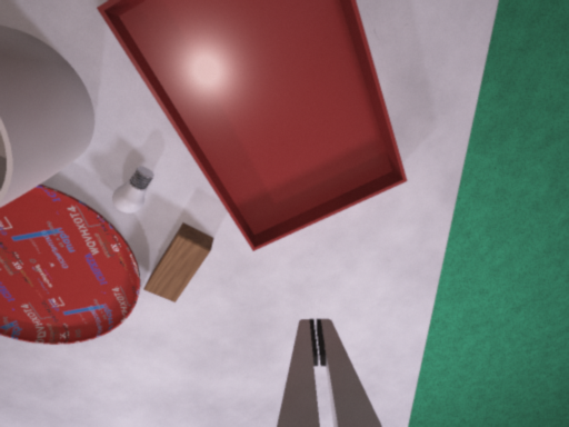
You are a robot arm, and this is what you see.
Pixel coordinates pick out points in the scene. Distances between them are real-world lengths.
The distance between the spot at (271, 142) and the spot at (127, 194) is 0.103 meters.
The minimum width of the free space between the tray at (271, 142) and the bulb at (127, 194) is 0.034 meters.
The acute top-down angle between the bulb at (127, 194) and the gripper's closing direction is 49°.
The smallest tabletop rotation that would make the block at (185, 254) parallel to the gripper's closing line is 53°.
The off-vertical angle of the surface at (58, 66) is 4°.
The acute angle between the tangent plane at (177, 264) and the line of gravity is 90°.
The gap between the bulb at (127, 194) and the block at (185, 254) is 0.030 meters.
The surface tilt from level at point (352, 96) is 0°.
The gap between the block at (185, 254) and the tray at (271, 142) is 0.028 meters.
